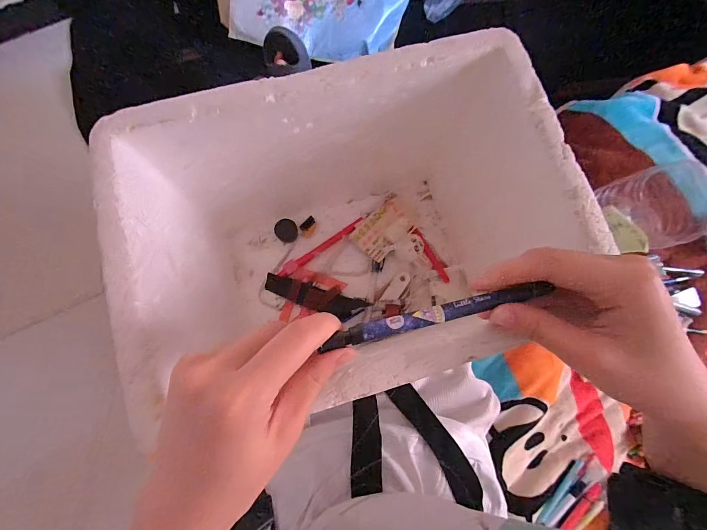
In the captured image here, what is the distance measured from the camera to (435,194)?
479 millimetres

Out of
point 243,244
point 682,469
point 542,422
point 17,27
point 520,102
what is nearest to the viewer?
point 682,469

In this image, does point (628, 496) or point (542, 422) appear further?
point (542, 422)

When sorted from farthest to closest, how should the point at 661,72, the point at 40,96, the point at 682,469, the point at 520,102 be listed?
the point at 40,96, the point at 661,72, the point at 520,102, the point at 682,469

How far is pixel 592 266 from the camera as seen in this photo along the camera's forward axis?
17.3cm

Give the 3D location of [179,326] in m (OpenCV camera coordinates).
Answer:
(-0.137, 0.049, 0.266)

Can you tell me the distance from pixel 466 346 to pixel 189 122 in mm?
250

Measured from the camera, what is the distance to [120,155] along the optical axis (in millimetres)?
242

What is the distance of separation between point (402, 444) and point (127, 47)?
4.218ft

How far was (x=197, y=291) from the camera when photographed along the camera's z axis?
329 millimetres

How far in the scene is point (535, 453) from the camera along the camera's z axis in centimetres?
54.0

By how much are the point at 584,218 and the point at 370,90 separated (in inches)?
7.41

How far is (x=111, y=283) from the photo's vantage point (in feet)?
0.709

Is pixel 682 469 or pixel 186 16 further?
pixel 186 16

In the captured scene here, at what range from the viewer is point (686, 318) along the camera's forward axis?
545 millimetres

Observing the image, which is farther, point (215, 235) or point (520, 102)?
point (215, 235)

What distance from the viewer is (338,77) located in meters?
0.253

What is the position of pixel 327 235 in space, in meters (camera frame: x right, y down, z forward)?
(-0.037, -0.043, 0.482)

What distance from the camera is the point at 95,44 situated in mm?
991

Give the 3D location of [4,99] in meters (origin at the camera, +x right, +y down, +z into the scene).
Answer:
(-1.074, -0.509, 1.040)

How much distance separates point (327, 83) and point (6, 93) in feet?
4.437

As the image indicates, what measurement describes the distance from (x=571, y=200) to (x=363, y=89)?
0.178 meters

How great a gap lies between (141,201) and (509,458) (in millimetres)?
596
